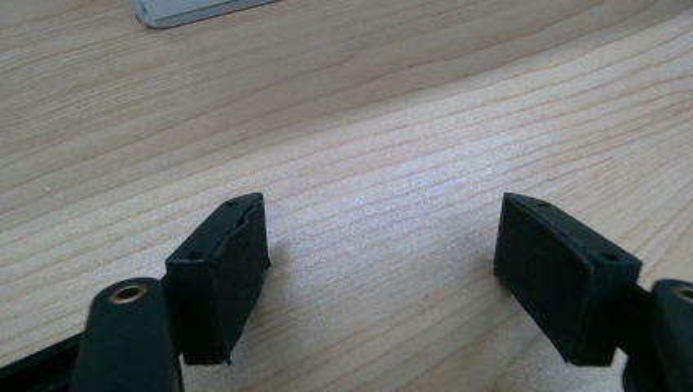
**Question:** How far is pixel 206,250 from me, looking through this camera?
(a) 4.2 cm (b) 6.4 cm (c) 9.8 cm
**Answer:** (b)

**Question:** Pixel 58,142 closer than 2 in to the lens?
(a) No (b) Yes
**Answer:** (a)

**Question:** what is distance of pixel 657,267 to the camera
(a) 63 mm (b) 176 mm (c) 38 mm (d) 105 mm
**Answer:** (d)

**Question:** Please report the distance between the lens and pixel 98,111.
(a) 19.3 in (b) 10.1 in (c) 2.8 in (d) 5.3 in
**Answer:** (d)

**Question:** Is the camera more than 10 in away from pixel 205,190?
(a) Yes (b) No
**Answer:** (b)

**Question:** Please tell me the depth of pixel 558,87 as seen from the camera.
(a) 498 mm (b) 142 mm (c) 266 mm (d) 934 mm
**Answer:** (b)

